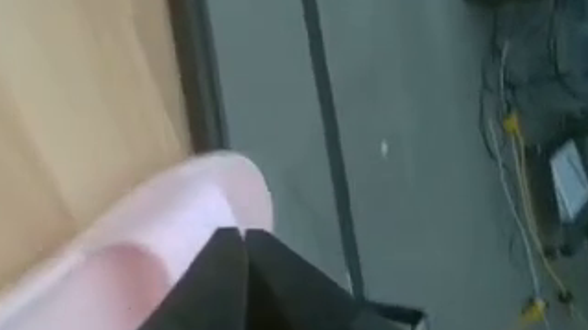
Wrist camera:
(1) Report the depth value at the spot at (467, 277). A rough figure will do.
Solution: The spot at (467, 277) lies at roughly 2.4m from the camera.
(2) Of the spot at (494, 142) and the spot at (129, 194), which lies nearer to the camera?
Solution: Measured from the camera, the closer of the spot at (494, 142) and the spot at (129, 194) is the spot at (129, 194).
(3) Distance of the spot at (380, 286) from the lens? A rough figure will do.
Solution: The estimated depth of the spot at (380, 286) from the camera is 2.0m.
